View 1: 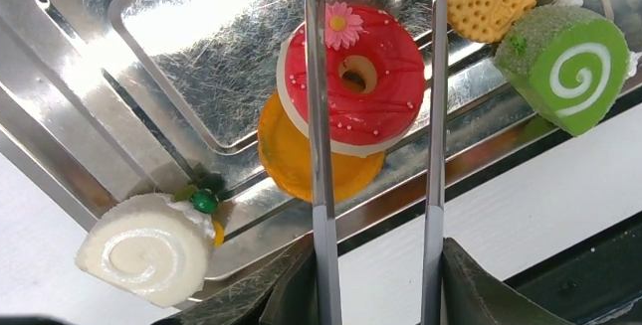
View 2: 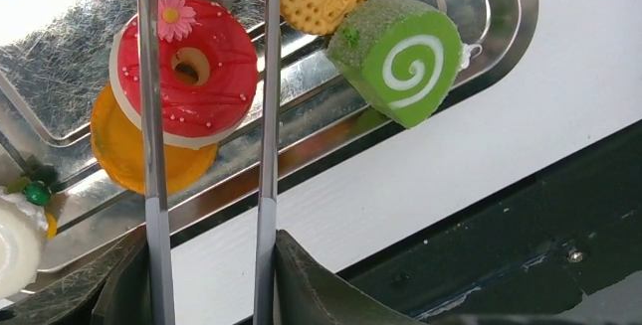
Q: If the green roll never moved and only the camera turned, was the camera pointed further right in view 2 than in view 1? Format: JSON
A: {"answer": "yes"}
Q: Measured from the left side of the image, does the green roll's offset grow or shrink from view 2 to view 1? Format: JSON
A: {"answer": "grow"}
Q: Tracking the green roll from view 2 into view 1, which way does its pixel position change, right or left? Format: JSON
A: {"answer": "right"}
